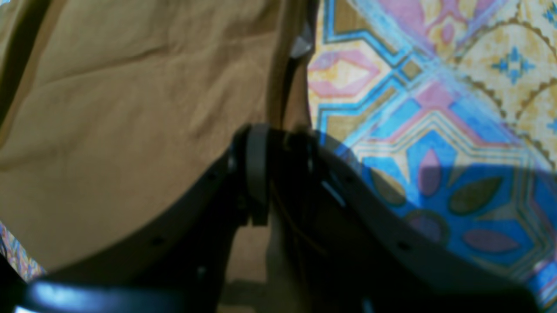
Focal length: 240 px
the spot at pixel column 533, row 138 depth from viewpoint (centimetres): 8
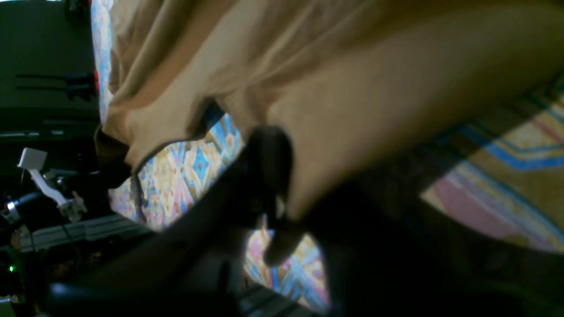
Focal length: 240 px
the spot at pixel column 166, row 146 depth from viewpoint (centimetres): 26
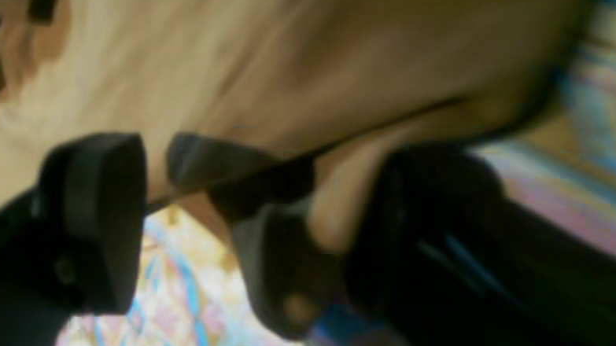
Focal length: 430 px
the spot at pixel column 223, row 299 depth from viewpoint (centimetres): 13
